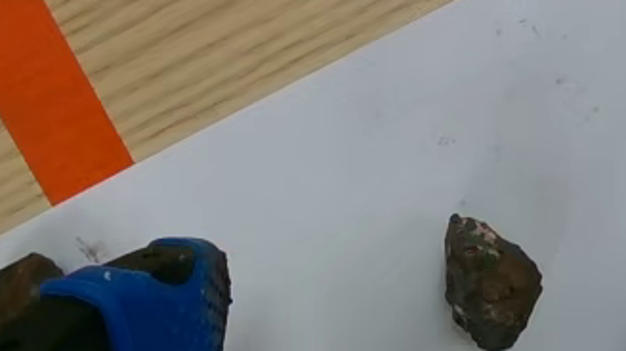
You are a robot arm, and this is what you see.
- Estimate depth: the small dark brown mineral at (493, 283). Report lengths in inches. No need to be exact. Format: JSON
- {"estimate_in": 6}
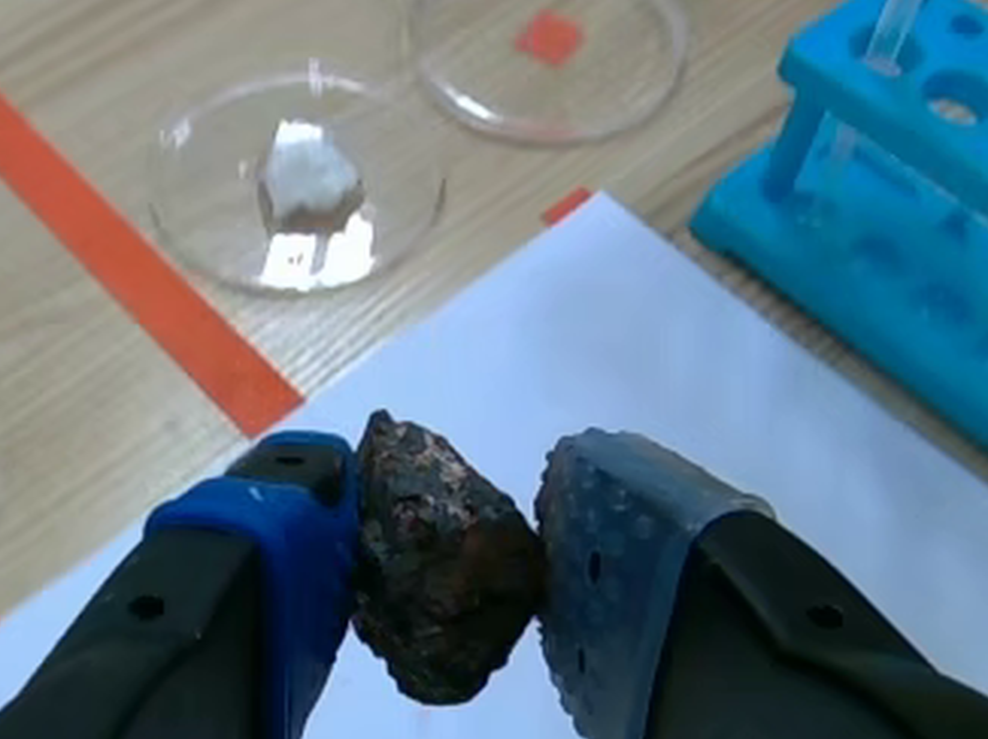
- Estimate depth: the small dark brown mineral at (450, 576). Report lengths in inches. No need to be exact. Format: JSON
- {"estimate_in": 5}
